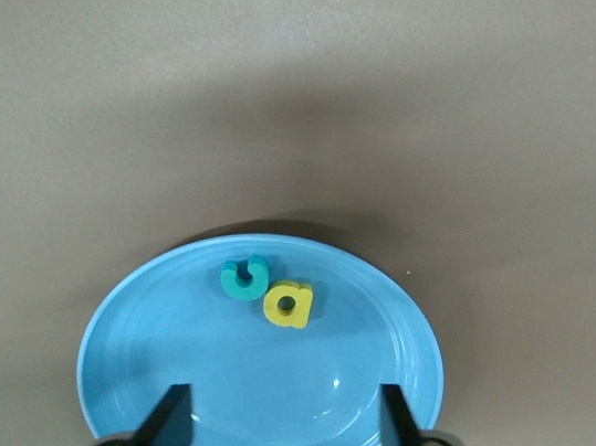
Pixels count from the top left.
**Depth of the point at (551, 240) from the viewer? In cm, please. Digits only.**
22.7

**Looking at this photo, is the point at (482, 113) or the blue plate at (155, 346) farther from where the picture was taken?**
blue plate at (155, 346)

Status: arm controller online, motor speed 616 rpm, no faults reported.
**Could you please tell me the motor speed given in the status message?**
The motor speed is 616 rpm.

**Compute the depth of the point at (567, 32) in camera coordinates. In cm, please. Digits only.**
19.3

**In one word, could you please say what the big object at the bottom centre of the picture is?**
Plate

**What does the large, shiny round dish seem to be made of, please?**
Smooth, glossy plastic

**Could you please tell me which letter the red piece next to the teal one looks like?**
The piece next to the teal one is actually yellow, and it looks like a lowercase letter a.

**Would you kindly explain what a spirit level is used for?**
A spirit level is used to check whether a surface is perfectly horizontal or vertical.

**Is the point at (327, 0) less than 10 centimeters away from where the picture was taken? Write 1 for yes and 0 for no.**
0

